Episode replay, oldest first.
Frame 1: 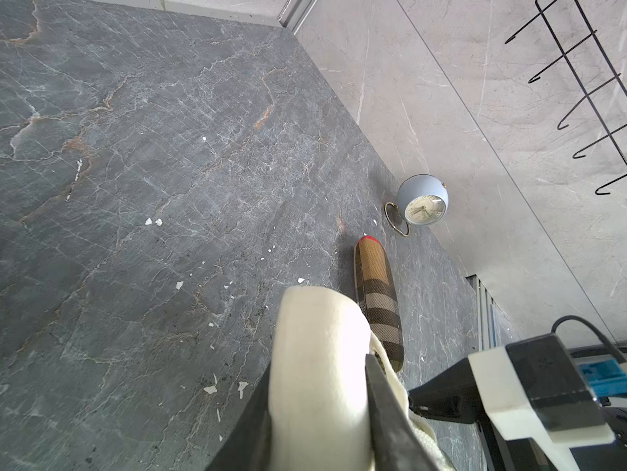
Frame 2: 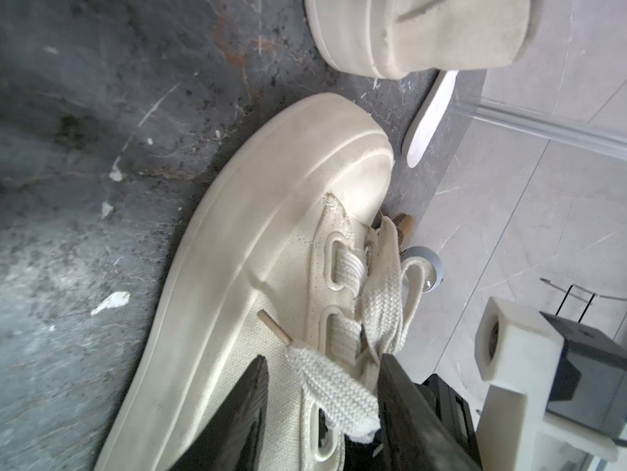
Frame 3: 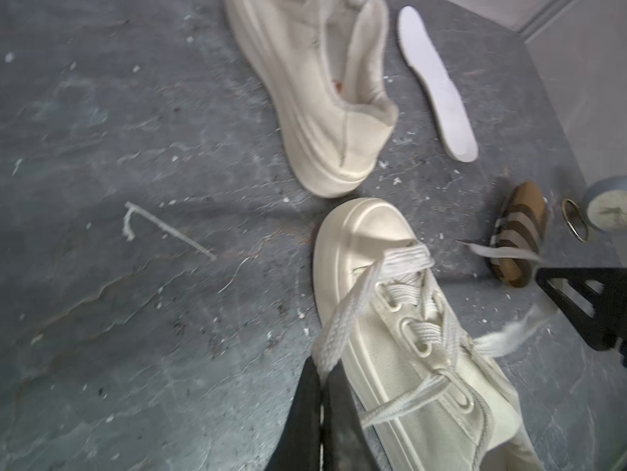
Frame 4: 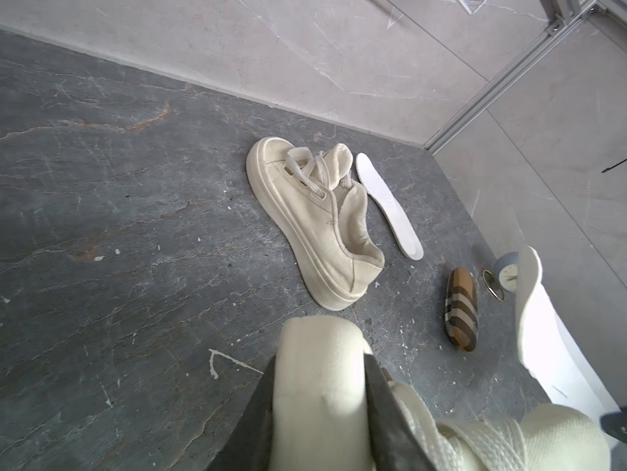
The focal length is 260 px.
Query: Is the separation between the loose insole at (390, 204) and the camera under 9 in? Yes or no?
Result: No.
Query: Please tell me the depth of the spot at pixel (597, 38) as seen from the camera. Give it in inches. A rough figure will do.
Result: ~22 in.
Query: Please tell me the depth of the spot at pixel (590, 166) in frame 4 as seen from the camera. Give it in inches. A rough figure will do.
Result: ~23 in.
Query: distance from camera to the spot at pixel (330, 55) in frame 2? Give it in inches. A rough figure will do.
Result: ~5 in.
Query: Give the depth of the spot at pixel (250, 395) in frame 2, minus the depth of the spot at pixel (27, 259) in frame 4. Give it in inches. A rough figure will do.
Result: -6 in.
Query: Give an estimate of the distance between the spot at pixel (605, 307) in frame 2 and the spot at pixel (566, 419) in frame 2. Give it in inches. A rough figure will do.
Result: ~27 in.
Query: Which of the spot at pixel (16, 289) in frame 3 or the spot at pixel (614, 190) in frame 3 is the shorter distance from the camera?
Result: The spot at pixel (16, 289) in frame 3.
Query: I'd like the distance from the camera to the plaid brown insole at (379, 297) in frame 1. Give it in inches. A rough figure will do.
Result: ~12 in.
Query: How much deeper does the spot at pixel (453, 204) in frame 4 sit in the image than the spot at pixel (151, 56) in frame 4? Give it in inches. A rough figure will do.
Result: ~13 in.
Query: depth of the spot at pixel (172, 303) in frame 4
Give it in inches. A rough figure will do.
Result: ~10 in.
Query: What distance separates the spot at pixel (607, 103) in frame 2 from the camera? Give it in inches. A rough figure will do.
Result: ~20 in.
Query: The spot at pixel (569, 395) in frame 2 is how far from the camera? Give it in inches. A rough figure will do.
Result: ~4 in.
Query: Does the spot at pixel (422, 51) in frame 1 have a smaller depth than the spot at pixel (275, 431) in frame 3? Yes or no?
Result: No.
